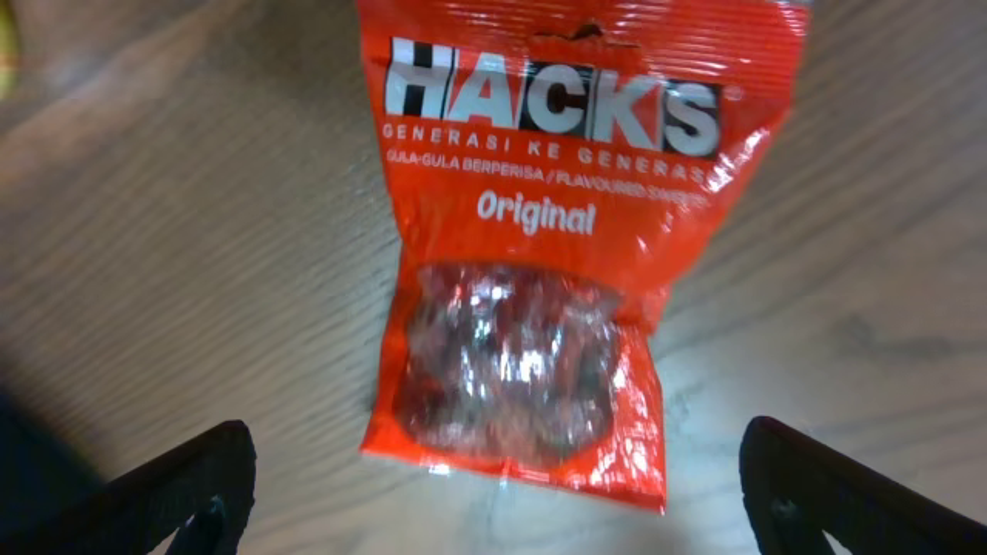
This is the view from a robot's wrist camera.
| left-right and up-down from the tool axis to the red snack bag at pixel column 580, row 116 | 0.9 inches right, then 2.2 inches up. |
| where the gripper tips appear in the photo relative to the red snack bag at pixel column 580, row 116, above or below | Below. |
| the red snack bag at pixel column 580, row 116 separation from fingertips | 3.4 inches. |
